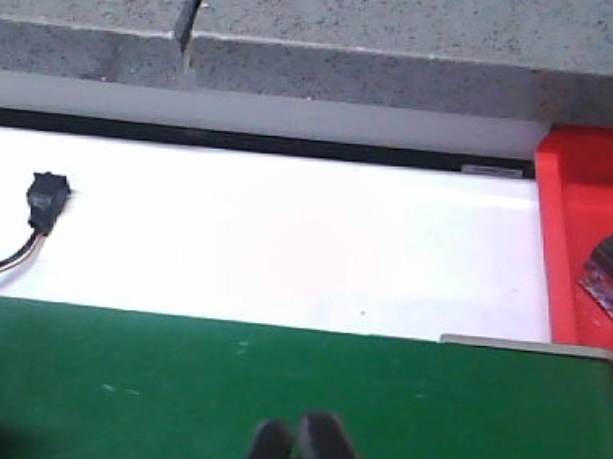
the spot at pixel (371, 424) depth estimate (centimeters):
33
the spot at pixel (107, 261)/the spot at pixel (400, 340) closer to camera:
spot at pixel (400, 340)
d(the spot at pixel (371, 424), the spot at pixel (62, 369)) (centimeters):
13
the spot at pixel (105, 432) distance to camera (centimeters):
32
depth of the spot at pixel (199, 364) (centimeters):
34
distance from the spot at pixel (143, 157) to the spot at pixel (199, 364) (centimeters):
21
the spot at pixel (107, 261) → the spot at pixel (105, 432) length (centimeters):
16
